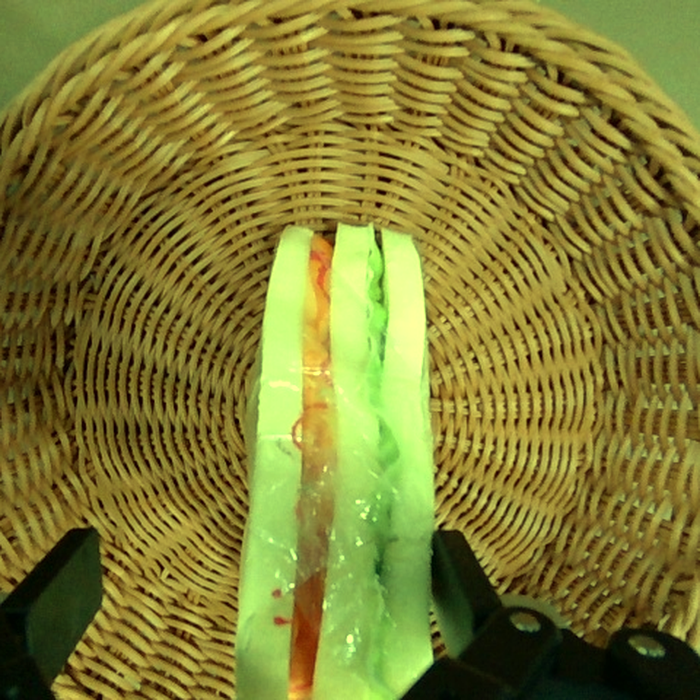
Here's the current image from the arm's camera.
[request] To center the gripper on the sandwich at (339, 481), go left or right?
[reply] right
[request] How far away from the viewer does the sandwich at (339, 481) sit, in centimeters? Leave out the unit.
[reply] 16.5
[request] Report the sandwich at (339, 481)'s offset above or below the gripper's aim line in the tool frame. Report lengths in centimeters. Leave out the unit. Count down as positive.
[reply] -1.5
